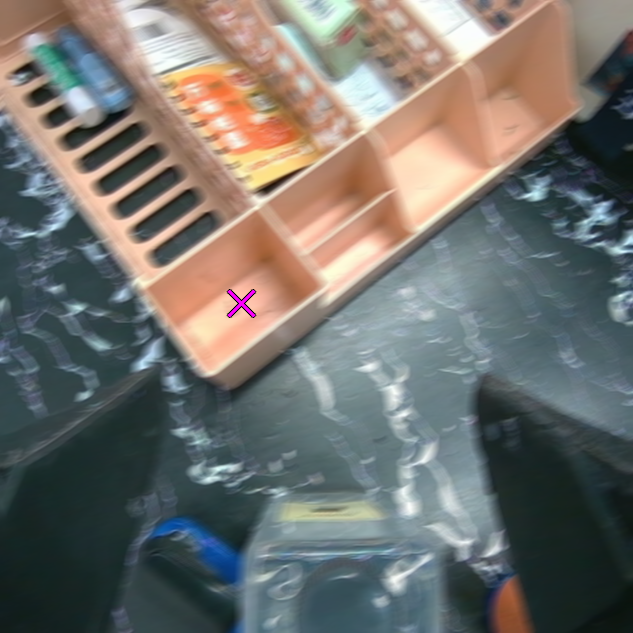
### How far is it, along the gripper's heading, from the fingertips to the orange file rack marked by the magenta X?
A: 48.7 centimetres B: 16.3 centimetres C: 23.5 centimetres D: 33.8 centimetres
B: 16.3 centimetres

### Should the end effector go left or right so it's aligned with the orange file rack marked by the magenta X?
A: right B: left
B: left

